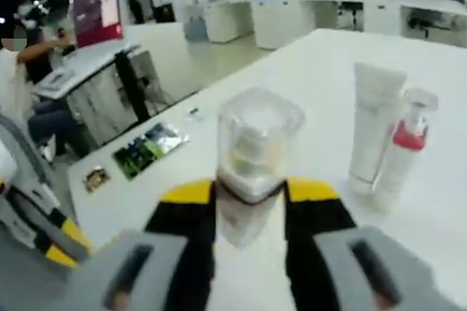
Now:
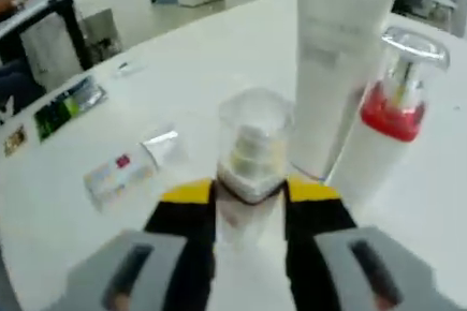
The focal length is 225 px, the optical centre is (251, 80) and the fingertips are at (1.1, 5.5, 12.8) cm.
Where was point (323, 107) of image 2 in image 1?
[372, 136]
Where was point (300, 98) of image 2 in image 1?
[358, 129]
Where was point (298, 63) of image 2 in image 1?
[357, 113]
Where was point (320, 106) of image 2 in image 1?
[370, 136]
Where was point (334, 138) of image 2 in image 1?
[379, 154]
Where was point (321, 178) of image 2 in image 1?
[371, 182]
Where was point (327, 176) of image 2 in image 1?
[374, 180]
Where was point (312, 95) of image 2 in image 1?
[366, 130]
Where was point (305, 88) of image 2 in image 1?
[361, 126]
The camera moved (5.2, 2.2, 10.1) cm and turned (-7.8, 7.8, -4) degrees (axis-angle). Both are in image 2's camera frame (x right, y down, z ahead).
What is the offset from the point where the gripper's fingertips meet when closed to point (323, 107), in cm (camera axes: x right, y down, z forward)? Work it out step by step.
In image 1: (372, 136)
Lens distortion: too large to triangulate
Estimated depth: about 13.5 cm
Right of the camera: about 4.5 cm
Down from the camera: about 1.7 cm
From the fingertips = (right, down, depth) - fingertips = (4.5, 1.7, 13.5) - (1.1, 5.5, 12.8) = (3.4, -3.8, 0.7) cm
If I closed now, would that point be between the fingertips? no
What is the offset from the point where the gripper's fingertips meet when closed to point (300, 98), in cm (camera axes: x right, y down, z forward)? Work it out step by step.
In image 1: (358, 129)
Lens distortion: too large to triangulate
Estimated depth: about 14.9 cm
Right of the camera = (x - centre x) * depth / focal length = (300 - 251) * 14.9 / 225 = 3.2 cm
Down from the camera = (y - centre y) * depth / focal length = (98 - 80) * 14.9 / 225 = 1.2 cm
From the fingertips = (right, down, depth) - fingertips = (3.2, 1.2, 14.9) - (1.1, 5.5, 12.8) = (2.1, -4.3, 2.1) cm
If I closed now, would that point be between the fingertips? no
